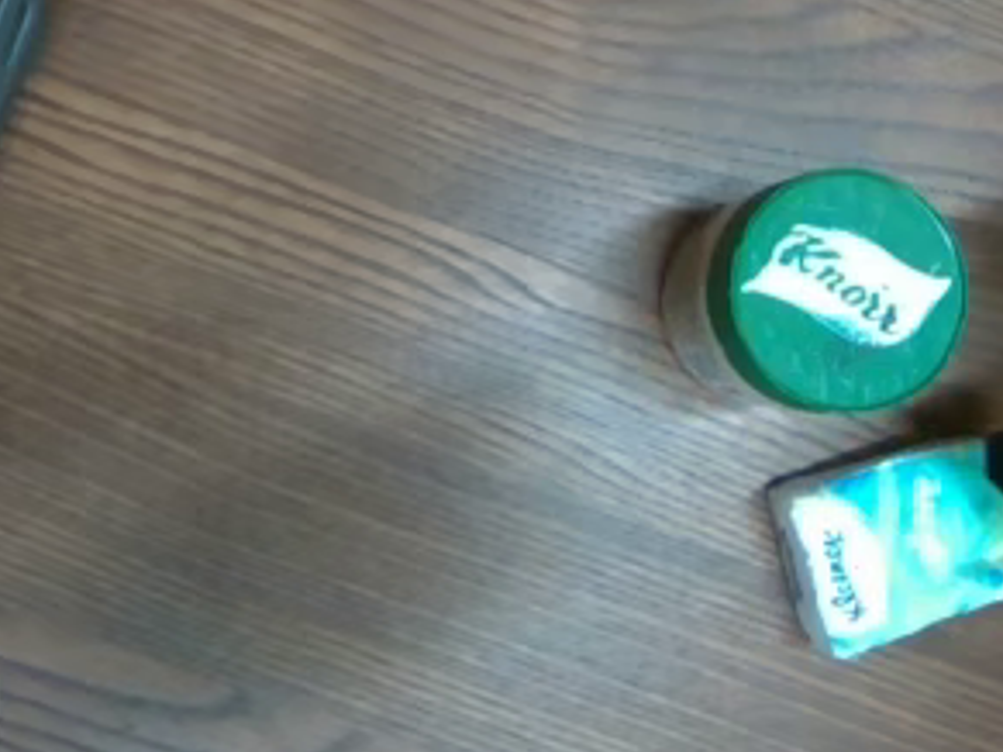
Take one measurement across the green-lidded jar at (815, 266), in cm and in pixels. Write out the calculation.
Real size ≈ 6.2 cm
Edge pixels: (815, 174), (815, 408)
Apparent size = 408 - 174 = 234 px
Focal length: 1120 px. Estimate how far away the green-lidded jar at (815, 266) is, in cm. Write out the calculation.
Distance from the camera = focal length · real size / apparent size = 1120 · 6.2 / 234 = 29.7 cm
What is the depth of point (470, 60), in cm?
37.7
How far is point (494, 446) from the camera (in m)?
0.368
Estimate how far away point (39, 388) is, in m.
0.356
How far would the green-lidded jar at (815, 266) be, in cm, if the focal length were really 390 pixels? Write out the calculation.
Distance from the camera = focal length · real size / apparent size = 390 · 6.2 / 234 = 10.3 cm
